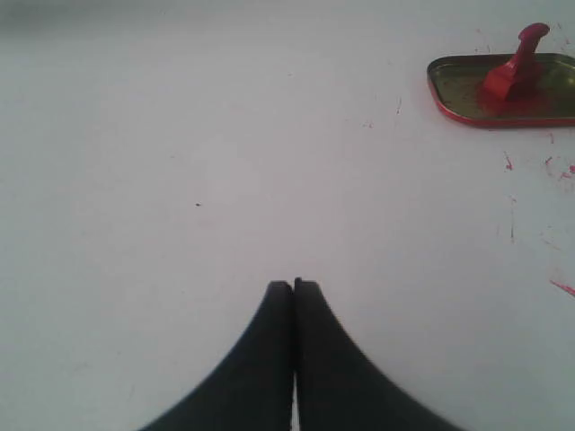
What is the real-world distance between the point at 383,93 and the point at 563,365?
0.225 m

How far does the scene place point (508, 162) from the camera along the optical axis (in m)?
0.298

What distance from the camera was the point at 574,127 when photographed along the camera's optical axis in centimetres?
32.1

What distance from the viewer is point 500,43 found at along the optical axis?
1.311 ft

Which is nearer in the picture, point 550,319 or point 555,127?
point 550,319

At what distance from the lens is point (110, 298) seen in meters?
0.233

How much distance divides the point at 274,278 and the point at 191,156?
0.116 metres

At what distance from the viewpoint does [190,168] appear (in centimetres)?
30.0

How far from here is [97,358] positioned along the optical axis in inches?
8.34

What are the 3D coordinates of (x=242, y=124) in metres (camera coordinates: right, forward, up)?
(-0.033, 0.332, 0.054)

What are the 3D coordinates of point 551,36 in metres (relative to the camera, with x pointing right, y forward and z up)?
(0.241, 0.406, 0.145)

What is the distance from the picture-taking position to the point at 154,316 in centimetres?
22.6

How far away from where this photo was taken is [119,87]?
0.368 meters

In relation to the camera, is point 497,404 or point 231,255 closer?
point 497,404

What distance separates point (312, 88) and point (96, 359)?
0.251 m

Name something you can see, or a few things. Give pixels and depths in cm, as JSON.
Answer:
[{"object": "gold lid", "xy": [457, 87], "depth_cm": 35.3}]

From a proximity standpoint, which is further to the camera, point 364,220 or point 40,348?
point 364,220
